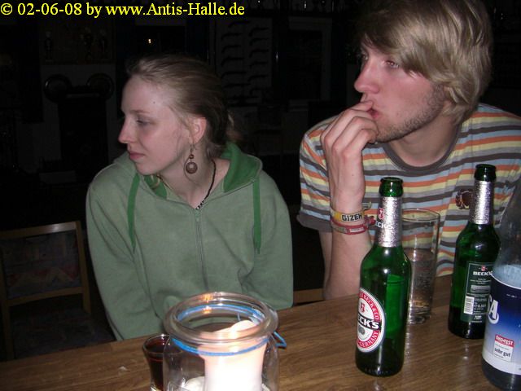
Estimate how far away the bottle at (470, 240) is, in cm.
79.3
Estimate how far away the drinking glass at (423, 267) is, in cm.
84.7
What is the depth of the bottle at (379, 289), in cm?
69.2
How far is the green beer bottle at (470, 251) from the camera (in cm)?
79.3
